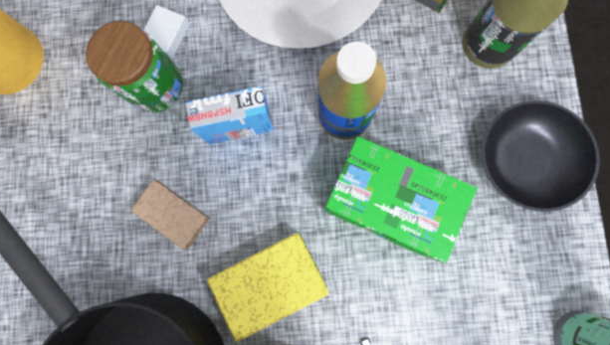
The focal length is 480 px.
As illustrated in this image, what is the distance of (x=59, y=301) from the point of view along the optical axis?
0.428 m

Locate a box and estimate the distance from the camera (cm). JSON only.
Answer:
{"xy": [170, 214], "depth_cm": 51.0}

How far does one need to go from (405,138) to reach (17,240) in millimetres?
401

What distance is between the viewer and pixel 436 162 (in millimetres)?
530

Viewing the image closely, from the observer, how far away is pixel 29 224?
534mm

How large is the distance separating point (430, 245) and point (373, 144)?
105 millimetres

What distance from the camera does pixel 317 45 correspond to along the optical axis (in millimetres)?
533

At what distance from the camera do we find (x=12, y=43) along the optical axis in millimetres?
500

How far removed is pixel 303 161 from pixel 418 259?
6.36 inches

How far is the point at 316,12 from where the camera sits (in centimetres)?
55.2

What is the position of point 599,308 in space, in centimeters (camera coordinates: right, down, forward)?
(29.7, 13.7, 50.7)

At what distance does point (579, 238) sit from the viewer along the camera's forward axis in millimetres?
516

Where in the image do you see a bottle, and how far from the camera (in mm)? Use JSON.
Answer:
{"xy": [350, 90], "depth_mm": 395}

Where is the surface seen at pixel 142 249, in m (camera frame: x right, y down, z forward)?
(-0.180, 0.085, 0.527)

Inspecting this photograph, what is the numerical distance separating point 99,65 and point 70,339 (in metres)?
0.271

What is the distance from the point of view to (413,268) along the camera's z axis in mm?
517
